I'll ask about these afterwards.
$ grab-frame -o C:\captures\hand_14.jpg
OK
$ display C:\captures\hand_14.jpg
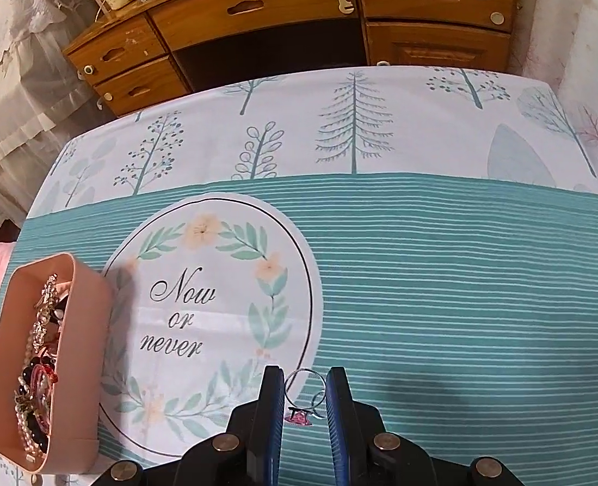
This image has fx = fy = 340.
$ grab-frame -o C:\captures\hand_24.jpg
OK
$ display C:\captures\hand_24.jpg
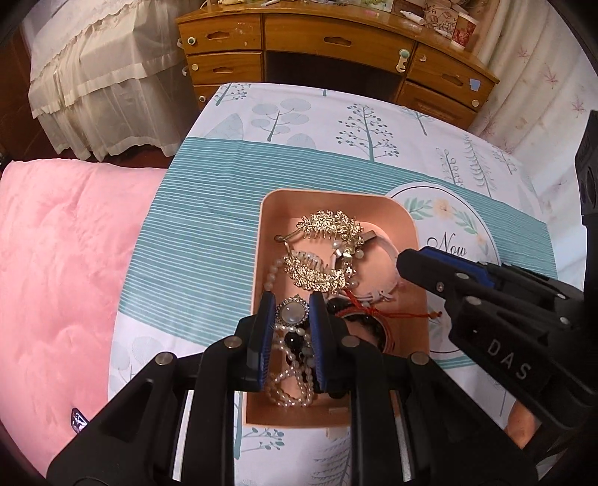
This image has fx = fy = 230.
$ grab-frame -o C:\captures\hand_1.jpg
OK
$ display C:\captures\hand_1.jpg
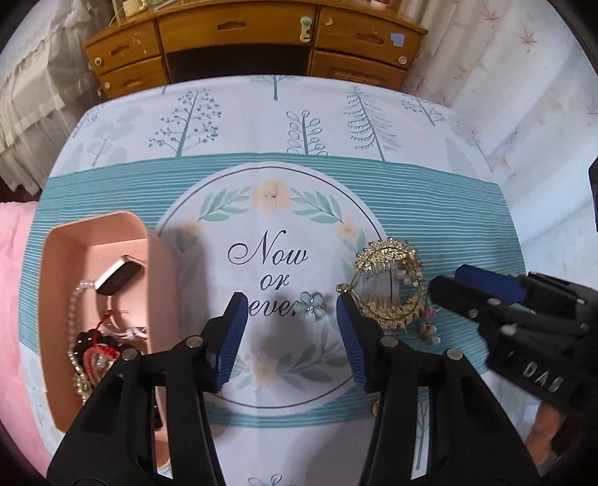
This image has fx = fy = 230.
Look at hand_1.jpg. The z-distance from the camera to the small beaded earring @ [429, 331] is 15.0 cm.
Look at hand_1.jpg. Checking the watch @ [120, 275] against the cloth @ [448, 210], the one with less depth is the watch.
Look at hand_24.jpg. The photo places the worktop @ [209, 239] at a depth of 21.1 cm.
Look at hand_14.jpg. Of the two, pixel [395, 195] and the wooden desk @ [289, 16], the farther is the wooden desk @ [289, 16].
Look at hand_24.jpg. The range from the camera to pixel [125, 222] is 35.3 cm.
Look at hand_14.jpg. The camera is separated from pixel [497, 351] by 15.8 cm.
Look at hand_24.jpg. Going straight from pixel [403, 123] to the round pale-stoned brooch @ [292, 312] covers 32.4 cm.
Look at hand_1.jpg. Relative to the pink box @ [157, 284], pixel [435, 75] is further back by 33.6 cm.
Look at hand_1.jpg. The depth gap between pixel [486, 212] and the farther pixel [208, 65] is 36.5 cm.
